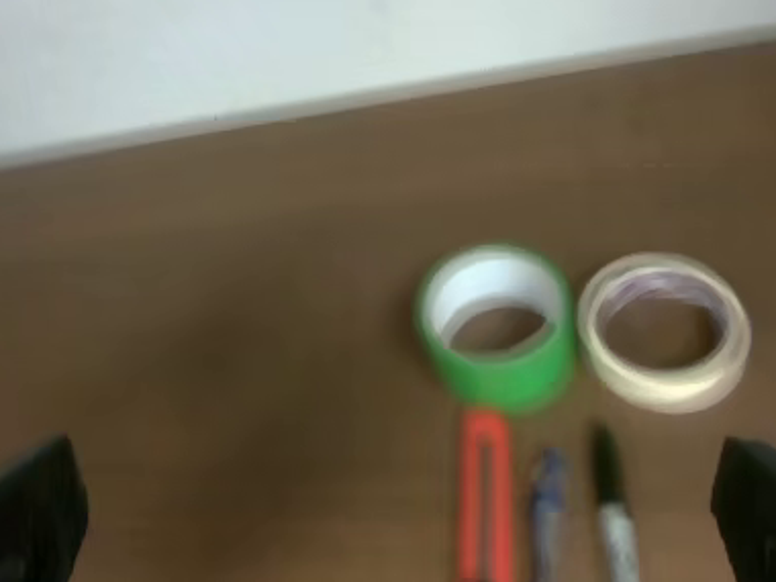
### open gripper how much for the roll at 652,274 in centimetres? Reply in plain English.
Maybe 9.5 centimetres.

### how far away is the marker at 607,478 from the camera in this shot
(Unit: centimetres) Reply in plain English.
Depth: 35.2 centimetres.

